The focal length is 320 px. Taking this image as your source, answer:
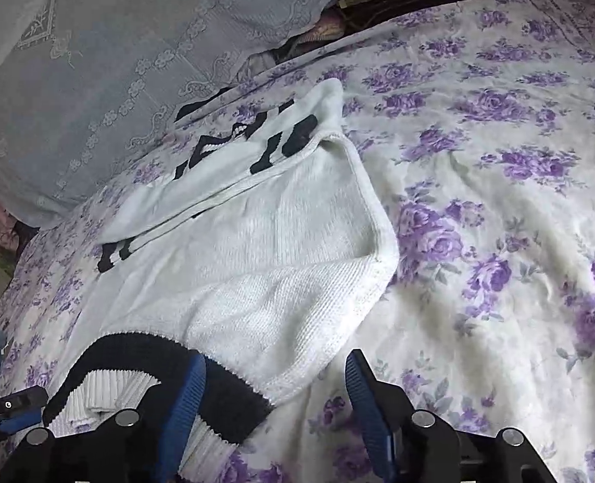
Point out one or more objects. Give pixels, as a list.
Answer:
- lace-covered pillow [117, 52]

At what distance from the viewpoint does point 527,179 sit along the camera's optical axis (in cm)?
14.2

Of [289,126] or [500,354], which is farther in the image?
[289,126]

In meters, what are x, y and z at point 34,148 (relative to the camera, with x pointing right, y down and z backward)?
(-0.825, -0.327, -0.736)

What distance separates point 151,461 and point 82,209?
914mm

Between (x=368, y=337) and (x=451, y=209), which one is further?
(x=451, y=209)

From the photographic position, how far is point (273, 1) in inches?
20.00

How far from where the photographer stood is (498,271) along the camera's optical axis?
0.390 feet

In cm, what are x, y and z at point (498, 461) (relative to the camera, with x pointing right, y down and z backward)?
(5.0, 5.1, -5.2)

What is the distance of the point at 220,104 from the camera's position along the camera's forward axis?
1.860ft

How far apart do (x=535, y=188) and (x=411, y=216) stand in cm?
7.4

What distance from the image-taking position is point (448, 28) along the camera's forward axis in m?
0.331

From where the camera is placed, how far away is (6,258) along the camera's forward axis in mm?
1248

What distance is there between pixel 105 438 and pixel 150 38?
805 millimetres

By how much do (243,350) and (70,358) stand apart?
0.247m

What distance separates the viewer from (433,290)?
129mm

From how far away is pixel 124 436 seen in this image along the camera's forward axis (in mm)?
59

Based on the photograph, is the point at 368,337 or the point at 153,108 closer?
the point at 368,337
